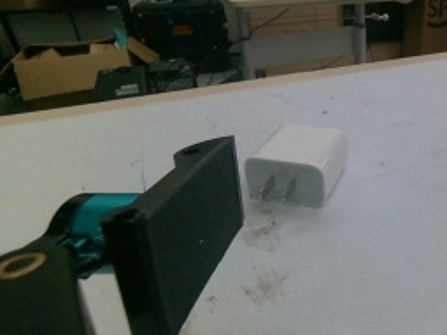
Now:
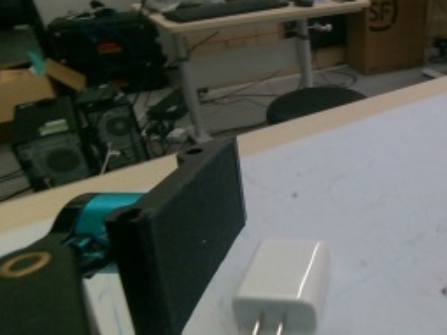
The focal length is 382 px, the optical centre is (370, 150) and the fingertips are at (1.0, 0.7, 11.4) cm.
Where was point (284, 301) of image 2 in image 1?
[295, 164]
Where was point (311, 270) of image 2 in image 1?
[326, 147]
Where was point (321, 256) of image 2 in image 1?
[338, 141]
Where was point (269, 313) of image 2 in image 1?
[279, 179]
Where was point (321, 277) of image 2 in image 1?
[336, 156]
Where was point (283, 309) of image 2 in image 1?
[292, 175]
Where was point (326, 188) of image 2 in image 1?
[357, 109]
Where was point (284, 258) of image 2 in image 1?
[302, 138]
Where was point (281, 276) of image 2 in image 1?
[296, 148]
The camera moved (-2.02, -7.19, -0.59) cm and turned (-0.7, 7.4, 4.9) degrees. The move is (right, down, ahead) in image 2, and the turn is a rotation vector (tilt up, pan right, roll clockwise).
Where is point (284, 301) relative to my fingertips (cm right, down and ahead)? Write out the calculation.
Match in image 1: (295, 164)
Lens distortion: small
With the camera's turn undone = (295, 164) rotated by (0.7, -7.4, -4.9) degrees = (244, 168)
Shift in y = 168 − 301 = -133 px
Pixels from centre = 168 − 150 = 18 px
Depth = (focal length × move down − pixels from centre × move ahead) ÷ shift = (382 × (-7.19) − 18 × (-0.59)) ÷ (-133) = (-2746.58 − (-10.62)) ÷ (-133) = -2735.96 ÷ (-133) = 20.6 cm
Right of the camera = (x − centre x) × depth ÷ focal length = (284 − 370) × 20.6 ÷ 382 = -4.6 cm
Down from the camera = (y − centre y) × depth ÷ focal length = (301 − 150) × 20.6 ÷ 382 = 8.1 cm
From the fingertips = (right, down, depth) − fingertips = (-4.6, 8.1, 20.6) − (1.0, 0.7, 11.4) = (-5.6, 7.4, 9.2) cm
Would the fingertips close on that exact spot? no
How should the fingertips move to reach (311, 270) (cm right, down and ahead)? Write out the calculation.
Match in image 1: (326, 147)
Lens distortion: small
With the camera's turn undone = (326, 147) rotated by (0.7, -7.4, -4.9) degrees = (275, 148)
Shift in y = 148 − 270 = -122 px
Pixels from centre = 148 − 150 = -2 px
Depth = (focal length × move down − pixels from centre × move ahead) ÷ shift = (382 × (-7.19) − (-2) × (-0.59)) ÷ (-122) = (-2746.58 − 1.18) ÷ (-122) = -2747.76 ÷ (-122) = 22.5 cm
Right of the camera = (x − centre x) × depth ÷ focal length = (311 − 370) × 22.5 ÷ 382 = -3.5 cm
Down from the camera = (y − centre y) × depth ÷ focal length = (270 − 150) × 22.5 ÷ 382 = 7.1 cm
From the fingertips = (right, down, depth) − fingertips = (-3.5, 7.1, 22.5) − (1.0, 0.7, 11.4) = (-4.5, 6.4, 11.1) cm
Would the fingertips close on that exact spot? no
